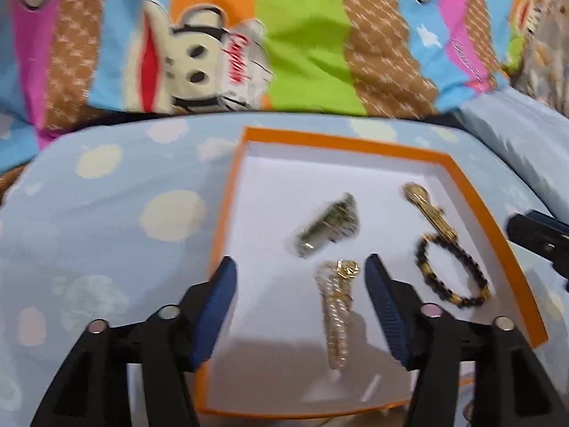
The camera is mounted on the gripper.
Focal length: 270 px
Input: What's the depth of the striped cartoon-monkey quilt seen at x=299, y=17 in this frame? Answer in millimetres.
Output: 338
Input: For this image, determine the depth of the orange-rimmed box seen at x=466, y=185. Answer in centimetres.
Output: 21.1
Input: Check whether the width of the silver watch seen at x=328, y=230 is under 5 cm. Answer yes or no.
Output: yes
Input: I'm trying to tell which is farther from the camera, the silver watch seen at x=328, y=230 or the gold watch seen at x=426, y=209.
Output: gold watch
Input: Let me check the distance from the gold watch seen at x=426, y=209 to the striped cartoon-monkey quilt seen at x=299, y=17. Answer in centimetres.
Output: 32.1
